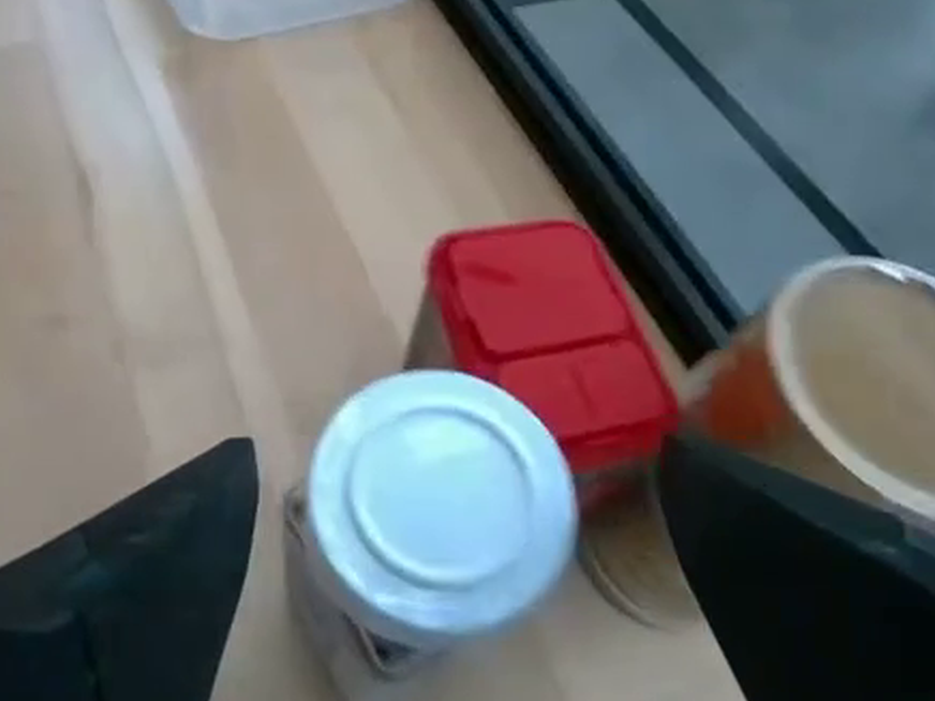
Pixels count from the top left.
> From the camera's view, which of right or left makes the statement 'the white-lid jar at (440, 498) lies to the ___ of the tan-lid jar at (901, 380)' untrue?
Right.
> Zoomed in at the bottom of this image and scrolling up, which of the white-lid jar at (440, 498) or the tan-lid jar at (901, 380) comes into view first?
The white-lid jar.
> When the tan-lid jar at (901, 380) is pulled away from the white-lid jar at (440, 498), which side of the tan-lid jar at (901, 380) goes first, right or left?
Right.
